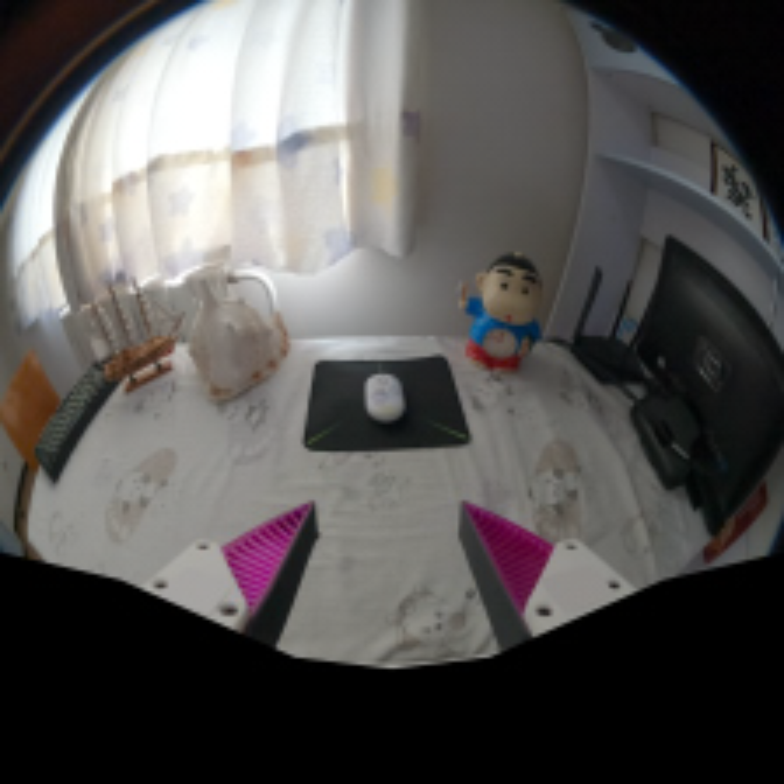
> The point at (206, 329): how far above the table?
about 11.4 cm
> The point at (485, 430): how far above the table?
about 0.0 cm
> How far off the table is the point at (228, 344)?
about 9.8 cm
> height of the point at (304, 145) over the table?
about 39.7 cm
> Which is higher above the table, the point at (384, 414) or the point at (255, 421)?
the point at (384, 414)
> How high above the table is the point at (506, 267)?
about 20.6 cm
